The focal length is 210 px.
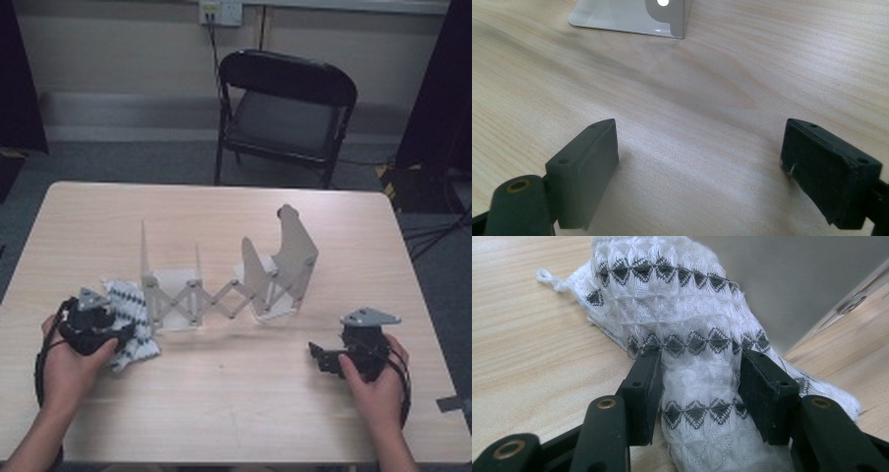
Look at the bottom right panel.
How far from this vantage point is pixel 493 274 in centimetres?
14.1

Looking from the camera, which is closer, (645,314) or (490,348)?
(645,314)

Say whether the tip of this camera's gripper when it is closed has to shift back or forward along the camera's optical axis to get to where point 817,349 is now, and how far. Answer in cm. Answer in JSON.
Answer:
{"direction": "forward", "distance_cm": 2.4}

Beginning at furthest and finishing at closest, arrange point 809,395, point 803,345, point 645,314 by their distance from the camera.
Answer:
point 803,345 > point 645,314 > point 809,395

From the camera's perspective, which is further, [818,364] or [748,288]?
[818,364]

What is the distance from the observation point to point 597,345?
0.406 feet

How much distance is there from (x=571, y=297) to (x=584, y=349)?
4.1cm

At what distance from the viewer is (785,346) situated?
0.327ft

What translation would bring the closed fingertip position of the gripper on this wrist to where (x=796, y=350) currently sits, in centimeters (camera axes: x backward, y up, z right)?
(-2.2, 1.0, 6.5)

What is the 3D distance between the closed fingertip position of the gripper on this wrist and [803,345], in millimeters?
76

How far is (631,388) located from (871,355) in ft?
0.518

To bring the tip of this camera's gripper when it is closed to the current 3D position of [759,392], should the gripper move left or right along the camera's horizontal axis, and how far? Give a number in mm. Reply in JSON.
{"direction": "right", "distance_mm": 19}

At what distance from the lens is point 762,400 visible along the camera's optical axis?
2.94 inches

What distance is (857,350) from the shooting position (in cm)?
13.9

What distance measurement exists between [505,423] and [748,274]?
134 mm

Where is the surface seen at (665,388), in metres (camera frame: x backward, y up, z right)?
(-0.087, -0.014, -0.006)

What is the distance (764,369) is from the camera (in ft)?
0.253

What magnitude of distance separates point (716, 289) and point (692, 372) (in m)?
0.038

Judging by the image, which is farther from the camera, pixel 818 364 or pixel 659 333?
pixel 818 364

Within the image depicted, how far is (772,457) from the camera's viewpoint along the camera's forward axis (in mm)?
77

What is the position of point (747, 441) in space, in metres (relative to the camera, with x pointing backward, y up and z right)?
(-0.079, -0.032, 0.025)

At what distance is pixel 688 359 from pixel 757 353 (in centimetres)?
2.9

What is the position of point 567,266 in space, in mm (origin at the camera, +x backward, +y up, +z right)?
(-151, 63, -80)

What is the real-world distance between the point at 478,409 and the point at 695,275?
120 mm

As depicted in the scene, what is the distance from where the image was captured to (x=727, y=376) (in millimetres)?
88

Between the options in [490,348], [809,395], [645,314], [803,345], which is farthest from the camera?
[803,345]

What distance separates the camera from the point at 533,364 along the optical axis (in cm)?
11.5
